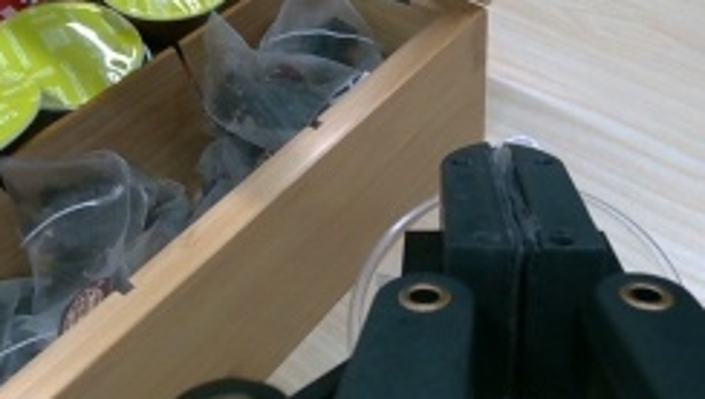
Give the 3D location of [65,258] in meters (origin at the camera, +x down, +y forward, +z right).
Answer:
(0.018, 0.208, -0.087)

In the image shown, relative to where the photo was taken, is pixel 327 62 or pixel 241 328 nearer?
pixel 241 328

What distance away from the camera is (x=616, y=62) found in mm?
304

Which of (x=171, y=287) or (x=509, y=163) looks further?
(x=171, y=287)

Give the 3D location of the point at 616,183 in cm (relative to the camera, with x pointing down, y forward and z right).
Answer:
(-0.7, 25.8, 11.4)

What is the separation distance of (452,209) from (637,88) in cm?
24.6

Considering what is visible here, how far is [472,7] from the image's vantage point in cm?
22.2

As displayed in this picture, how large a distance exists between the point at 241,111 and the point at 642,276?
169 mm

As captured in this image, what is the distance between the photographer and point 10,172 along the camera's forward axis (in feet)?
0.671

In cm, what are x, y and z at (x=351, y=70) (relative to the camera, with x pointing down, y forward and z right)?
(-4.8, 23.4, 0.0)

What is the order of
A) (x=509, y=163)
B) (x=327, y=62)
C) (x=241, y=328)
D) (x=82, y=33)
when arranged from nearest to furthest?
(x=509, y=163)
(x=241, y=328)
(x=327, y=62)
(x=82, y=33)

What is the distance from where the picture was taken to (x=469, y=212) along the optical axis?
0.281 ft

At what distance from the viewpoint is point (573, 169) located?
0.267 m

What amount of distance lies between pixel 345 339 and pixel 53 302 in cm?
9.5

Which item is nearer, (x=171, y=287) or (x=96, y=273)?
(x=171, y=287)

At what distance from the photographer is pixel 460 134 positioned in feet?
0.848

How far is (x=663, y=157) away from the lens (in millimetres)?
263

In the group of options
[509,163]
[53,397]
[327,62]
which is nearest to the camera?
[509,163]

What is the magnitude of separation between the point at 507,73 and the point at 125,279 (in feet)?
0.668

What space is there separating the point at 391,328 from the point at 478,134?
214 mm

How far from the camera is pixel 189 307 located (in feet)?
0.582

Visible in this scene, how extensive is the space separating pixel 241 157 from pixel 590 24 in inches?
8.32

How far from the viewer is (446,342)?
2.52 inches
